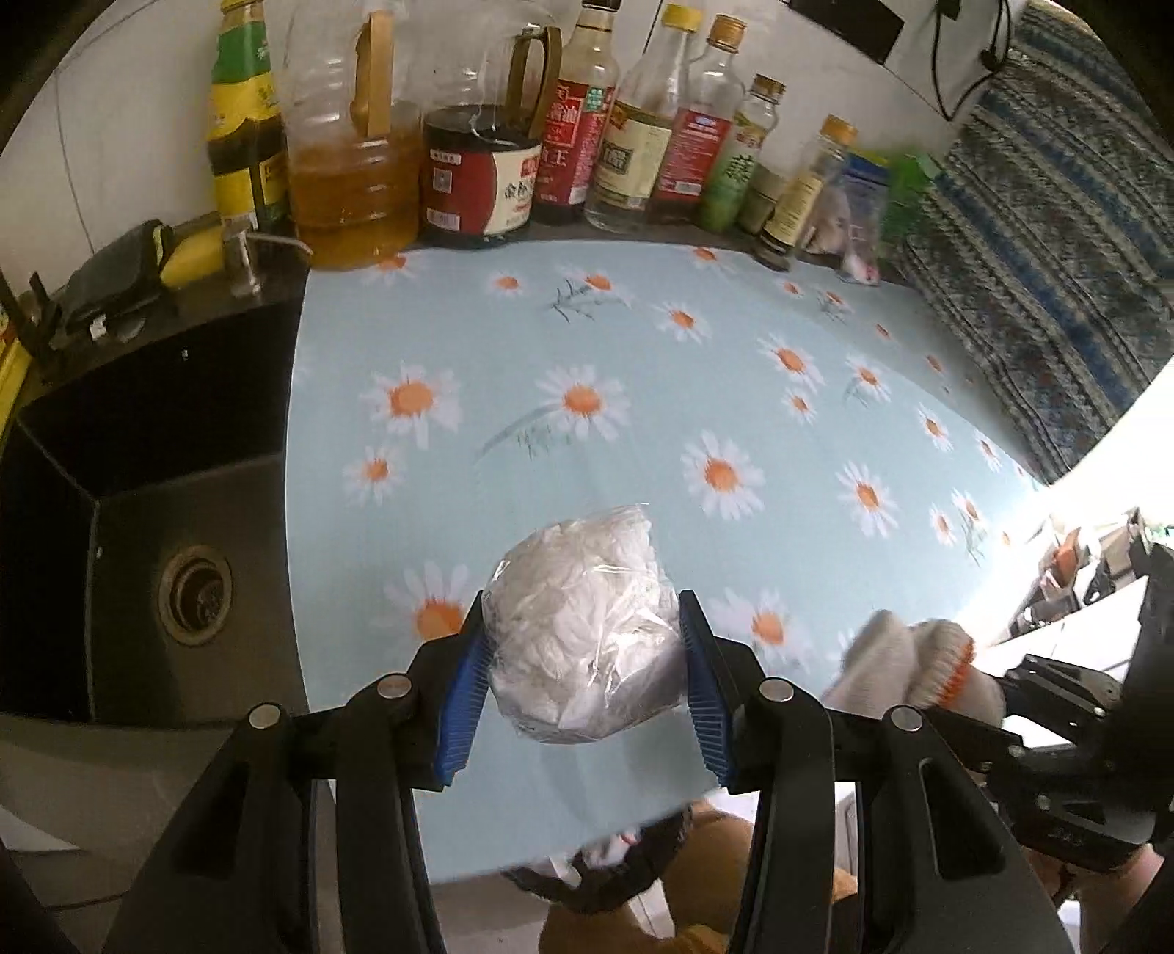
1. How wide does the crumpled white plastic wad measure? Answer in cm. Just the number.
4.3
2. Please compare the glove and the crumpled white plastic wad and say which is nearer to the camera.
crumpled white plastic wad
3. the depth at the daisy-print counter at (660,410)? Answer in cm. Just the number.
29.1
